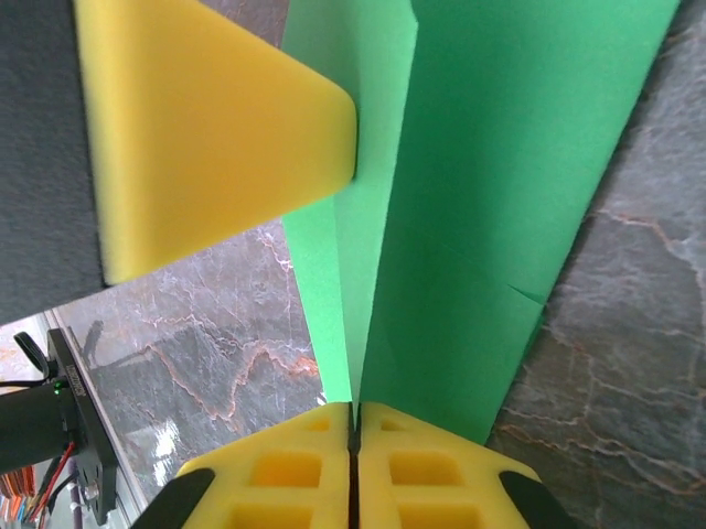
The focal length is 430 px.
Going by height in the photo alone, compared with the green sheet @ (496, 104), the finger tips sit lower.
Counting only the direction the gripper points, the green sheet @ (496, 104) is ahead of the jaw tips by 0.006 metres.
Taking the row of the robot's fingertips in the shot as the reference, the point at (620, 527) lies below it.
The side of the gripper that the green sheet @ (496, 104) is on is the right.
